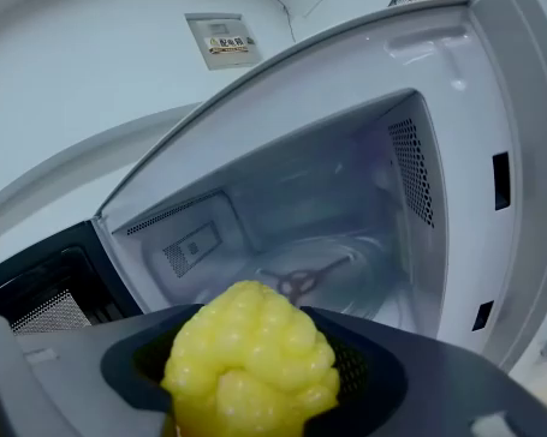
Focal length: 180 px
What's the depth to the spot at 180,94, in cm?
77.9 cm

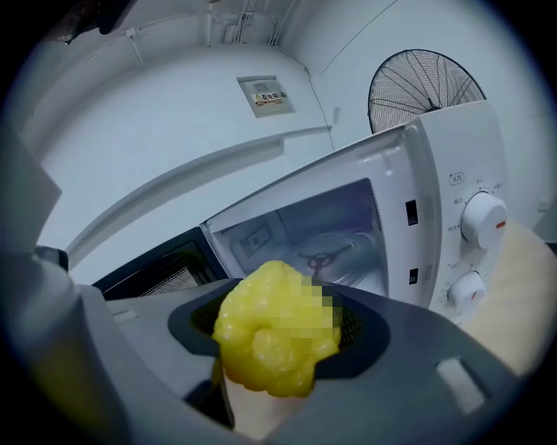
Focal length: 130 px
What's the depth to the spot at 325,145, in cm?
123.1 cm

